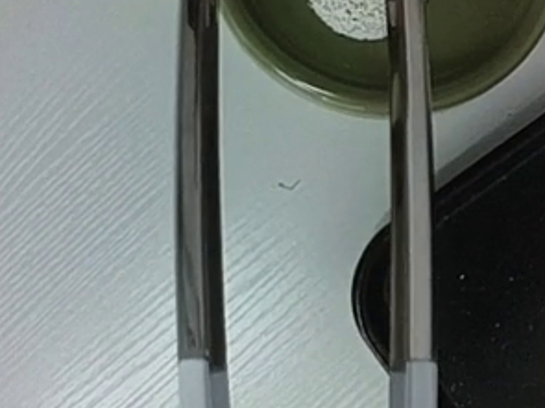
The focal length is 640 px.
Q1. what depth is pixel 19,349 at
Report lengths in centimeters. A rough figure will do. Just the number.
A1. 31

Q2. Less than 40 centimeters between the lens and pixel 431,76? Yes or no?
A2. yes

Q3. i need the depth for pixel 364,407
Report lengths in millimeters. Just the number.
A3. 295

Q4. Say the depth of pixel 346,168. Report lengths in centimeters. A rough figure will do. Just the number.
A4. 29

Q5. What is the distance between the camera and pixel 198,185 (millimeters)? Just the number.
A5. 83

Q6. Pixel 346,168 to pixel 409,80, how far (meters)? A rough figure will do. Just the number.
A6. 0.20

